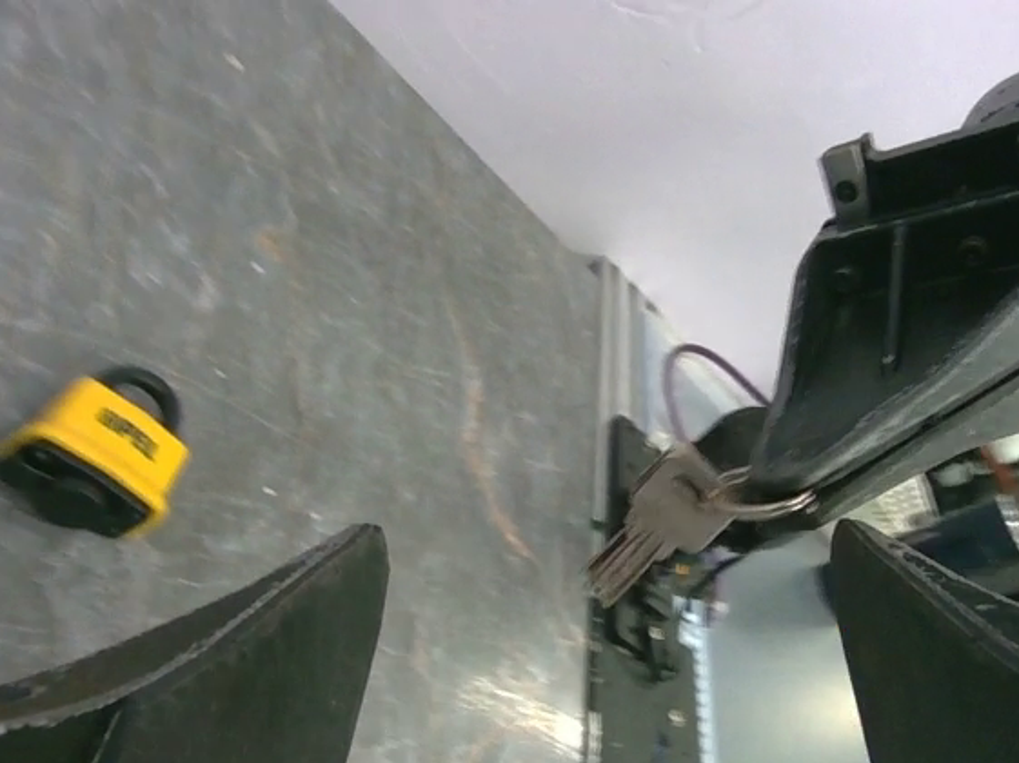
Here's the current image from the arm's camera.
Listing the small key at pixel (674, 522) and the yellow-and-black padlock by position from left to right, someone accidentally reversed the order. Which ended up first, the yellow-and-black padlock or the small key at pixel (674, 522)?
the small key
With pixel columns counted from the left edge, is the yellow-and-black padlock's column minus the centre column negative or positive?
negative
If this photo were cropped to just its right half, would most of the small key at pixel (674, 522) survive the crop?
yes
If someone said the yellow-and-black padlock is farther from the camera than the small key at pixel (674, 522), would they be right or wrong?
right
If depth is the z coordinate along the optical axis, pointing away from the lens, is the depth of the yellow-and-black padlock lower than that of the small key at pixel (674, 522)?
no
